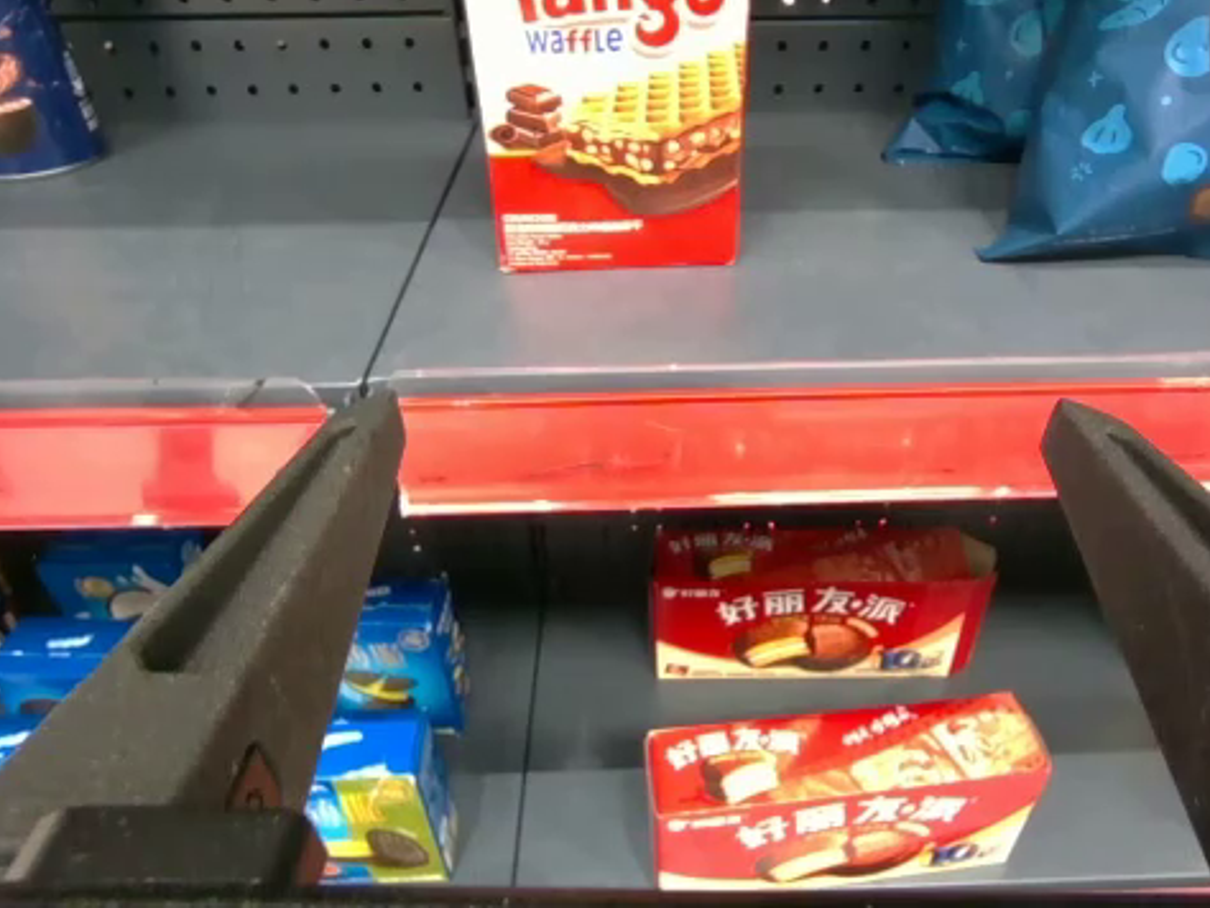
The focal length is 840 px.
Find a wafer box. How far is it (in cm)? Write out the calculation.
Location: (613, 131)
Edge pixels: (483, 131), (741, 131)
Size in the image = 741 - 483 = 258 px
Actual size ≈ 10.1 cm
Distance from the camera = focal length * actual size / size in the image = 840 * 10.1 / 258 = 32.9 cm
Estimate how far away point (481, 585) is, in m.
0.753
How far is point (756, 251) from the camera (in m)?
0.364
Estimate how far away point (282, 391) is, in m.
0.288
